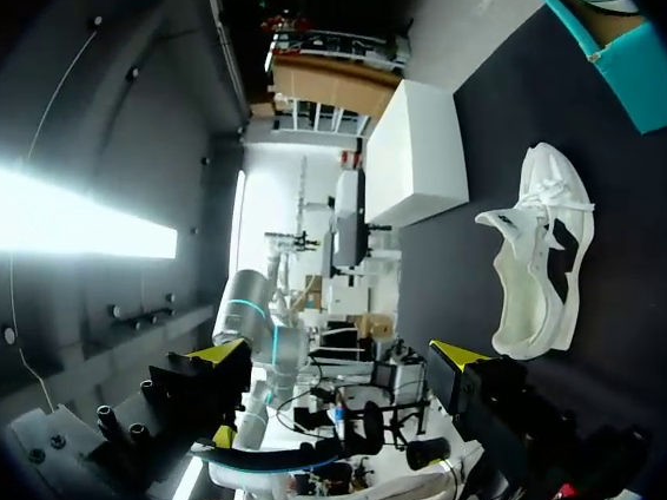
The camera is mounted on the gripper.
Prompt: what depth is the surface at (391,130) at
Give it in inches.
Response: 22.7 in

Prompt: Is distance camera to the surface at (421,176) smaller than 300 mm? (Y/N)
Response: N

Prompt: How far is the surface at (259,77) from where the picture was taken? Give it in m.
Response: 4.010 m

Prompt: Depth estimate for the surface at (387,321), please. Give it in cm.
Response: 293.7 cm

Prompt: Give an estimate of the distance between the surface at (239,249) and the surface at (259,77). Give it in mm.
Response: 3567 mm

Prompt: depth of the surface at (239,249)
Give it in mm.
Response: 4722 mm

